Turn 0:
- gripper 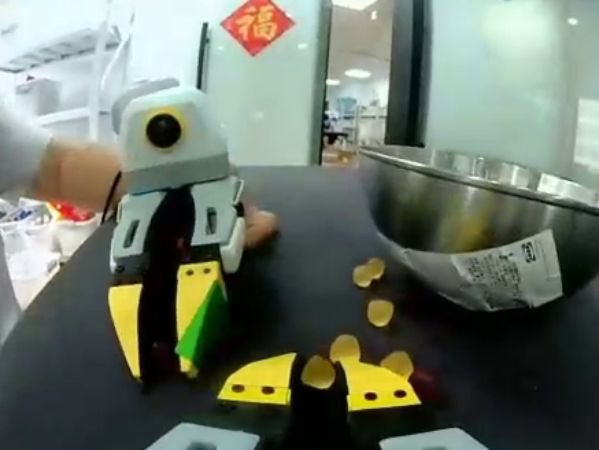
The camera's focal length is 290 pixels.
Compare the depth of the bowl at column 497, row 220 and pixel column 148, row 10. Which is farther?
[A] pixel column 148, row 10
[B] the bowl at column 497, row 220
A

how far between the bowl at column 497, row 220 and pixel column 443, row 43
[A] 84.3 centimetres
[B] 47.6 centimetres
A

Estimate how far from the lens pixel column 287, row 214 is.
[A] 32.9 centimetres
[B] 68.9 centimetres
A

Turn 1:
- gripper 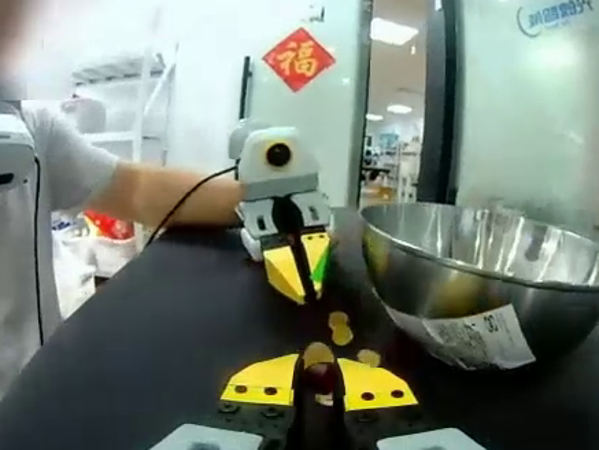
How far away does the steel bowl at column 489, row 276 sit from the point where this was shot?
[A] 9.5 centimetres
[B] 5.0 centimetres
A

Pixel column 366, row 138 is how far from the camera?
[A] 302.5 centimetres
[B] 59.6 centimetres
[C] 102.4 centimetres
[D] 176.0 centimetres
D

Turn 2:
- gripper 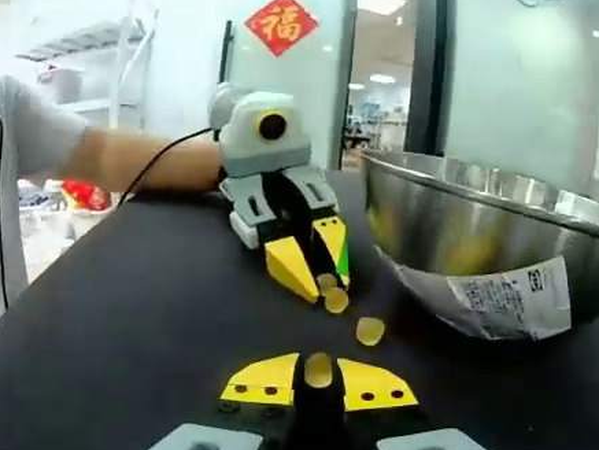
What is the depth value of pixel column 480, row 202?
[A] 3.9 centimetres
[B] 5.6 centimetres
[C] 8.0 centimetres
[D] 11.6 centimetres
C

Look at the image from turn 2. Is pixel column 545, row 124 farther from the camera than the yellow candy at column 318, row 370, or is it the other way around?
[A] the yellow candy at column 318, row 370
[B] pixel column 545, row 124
B

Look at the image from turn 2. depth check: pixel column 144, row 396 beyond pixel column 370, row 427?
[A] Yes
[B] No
A

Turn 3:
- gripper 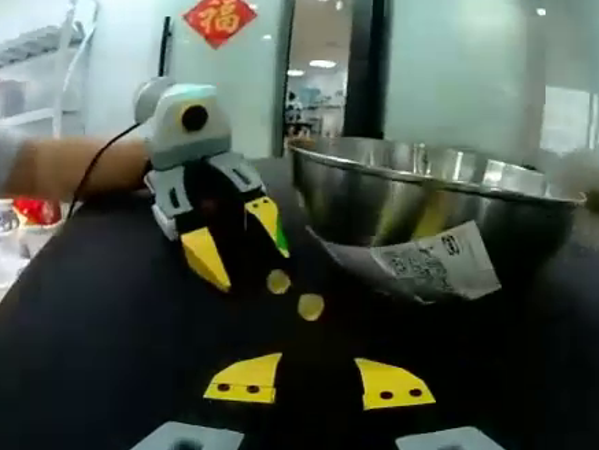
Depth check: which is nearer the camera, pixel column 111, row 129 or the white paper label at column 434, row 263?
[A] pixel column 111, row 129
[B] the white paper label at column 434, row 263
B

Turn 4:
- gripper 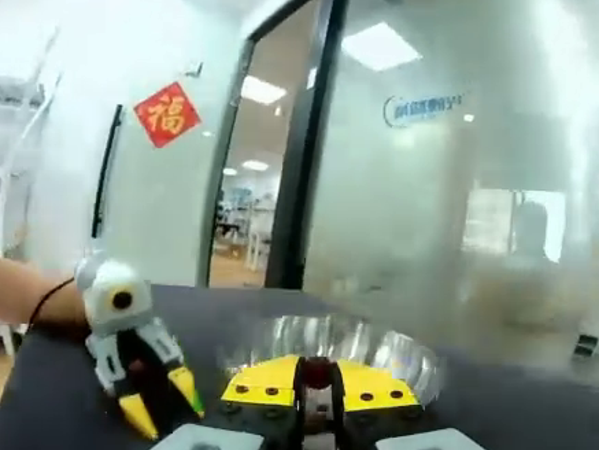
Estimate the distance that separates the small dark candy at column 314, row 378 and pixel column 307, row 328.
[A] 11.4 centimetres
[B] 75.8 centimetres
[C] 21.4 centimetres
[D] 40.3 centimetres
C

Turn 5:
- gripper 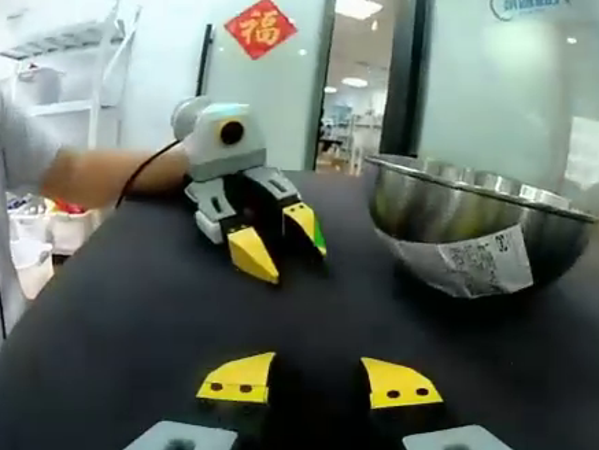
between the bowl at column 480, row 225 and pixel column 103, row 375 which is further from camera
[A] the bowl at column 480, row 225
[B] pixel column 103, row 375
A

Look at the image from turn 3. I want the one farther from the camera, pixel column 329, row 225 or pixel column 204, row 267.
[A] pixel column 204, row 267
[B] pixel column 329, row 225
A

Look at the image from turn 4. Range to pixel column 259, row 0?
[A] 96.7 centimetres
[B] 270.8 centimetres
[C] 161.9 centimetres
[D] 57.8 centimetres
C

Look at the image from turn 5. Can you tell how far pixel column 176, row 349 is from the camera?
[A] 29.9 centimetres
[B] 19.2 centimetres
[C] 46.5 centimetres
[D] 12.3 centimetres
D

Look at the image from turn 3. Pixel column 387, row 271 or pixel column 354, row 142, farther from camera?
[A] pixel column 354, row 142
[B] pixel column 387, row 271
A

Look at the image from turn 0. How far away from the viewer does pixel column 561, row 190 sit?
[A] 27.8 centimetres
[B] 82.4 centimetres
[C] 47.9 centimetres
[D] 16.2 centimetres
D

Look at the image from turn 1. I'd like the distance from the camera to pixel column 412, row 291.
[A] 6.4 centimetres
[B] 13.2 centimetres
B

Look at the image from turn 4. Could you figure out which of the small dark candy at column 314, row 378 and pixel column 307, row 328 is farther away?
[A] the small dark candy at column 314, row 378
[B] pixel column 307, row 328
B

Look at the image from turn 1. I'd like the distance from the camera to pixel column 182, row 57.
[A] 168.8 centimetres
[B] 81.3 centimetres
A

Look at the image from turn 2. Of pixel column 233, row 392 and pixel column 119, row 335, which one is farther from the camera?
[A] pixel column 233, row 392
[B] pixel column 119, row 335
B

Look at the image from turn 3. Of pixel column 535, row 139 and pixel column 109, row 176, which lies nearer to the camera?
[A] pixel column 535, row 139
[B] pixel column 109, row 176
B

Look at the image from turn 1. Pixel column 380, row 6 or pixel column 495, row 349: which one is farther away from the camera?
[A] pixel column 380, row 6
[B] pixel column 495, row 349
A

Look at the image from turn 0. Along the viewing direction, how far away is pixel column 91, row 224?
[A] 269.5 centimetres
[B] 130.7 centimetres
B

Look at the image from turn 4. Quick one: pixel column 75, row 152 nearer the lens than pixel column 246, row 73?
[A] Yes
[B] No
A

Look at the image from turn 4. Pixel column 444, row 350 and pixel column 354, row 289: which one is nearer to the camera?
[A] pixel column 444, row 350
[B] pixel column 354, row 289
A

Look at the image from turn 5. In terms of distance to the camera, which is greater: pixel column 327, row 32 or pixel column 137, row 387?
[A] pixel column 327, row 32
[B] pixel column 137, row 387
A

